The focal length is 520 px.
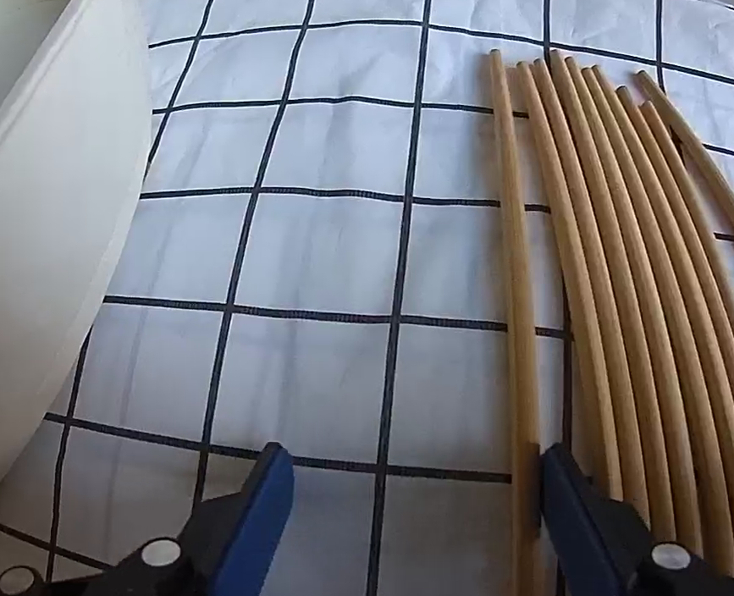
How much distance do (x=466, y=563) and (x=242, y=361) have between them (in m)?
0.077

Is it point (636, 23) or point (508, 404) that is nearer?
point (508, 404)

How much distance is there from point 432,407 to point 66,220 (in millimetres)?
100

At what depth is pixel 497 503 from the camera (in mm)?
116

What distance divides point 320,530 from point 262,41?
17.4 centimetres

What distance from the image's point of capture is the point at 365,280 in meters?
0.142

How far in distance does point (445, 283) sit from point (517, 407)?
39mm

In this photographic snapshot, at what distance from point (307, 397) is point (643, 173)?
12.4 cm

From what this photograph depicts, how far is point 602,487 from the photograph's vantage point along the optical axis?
112 mm

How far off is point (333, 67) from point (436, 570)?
0.539 ft

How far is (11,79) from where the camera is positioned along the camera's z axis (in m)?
0.170

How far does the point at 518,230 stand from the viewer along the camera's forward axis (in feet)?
0.466

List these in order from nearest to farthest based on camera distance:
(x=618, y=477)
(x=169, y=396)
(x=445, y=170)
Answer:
(x=618, y=477) → (x=169, y=396) → (x=445, y=170)

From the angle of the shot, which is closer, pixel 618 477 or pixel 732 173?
pixel 618 477

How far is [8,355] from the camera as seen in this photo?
9.7 cm

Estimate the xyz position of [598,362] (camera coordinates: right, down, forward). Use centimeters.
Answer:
(5.9, 1.6, 12.3)

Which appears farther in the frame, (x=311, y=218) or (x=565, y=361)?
(x=311, y=218)

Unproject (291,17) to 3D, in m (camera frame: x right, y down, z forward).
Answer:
(-0.032, -0.113, 0.186)

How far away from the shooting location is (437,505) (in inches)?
4.59

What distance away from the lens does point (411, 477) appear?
120mm

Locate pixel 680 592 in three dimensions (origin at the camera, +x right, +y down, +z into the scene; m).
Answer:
(0.047, 0.045, 0.059)

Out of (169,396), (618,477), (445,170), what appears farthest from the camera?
(445,170)

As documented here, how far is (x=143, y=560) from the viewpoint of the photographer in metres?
0.074
